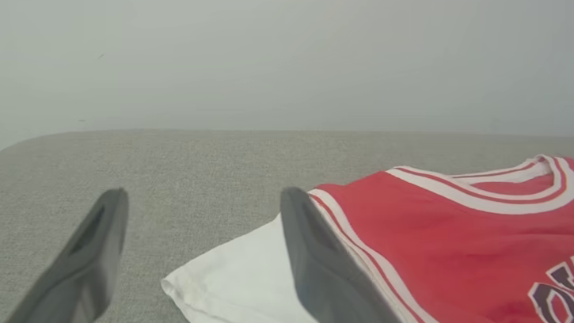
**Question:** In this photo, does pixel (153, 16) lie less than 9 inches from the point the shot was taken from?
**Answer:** Nope.

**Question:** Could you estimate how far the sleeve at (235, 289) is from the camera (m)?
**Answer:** 0.228 metres.

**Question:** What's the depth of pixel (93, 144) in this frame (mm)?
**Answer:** 402 millimetres.

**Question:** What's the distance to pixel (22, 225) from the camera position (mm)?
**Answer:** 277 millimetres.

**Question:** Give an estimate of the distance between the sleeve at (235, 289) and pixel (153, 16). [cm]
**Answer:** 44.3 centimetres.

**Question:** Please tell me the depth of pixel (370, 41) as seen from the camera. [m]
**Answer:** 0.557 metres.

